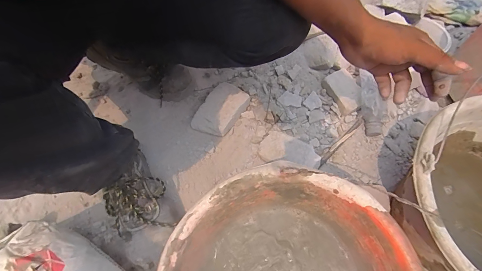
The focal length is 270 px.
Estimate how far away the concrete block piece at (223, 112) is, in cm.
59.3
